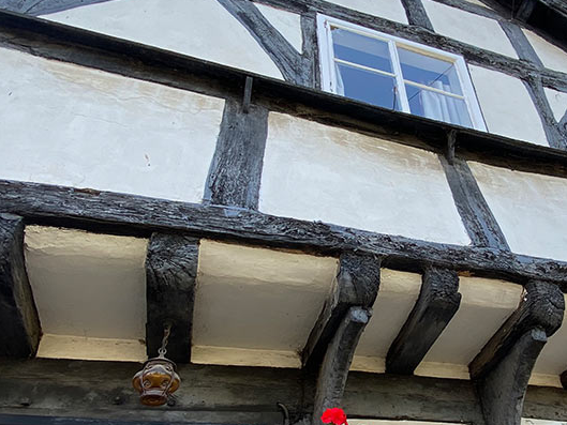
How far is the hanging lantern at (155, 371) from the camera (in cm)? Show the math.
Endpoints: (171, 327), (132, 386)
Actual span: about 30.0 cm
Span in the image = sqrt((171 - 132)^2 + (386 - 327)^2) = 71 px
Focal length: about 540 px
Distance from the camera = focal length * actual span / span in the image = 540 * 30.0 / 71 = 228.2 cm
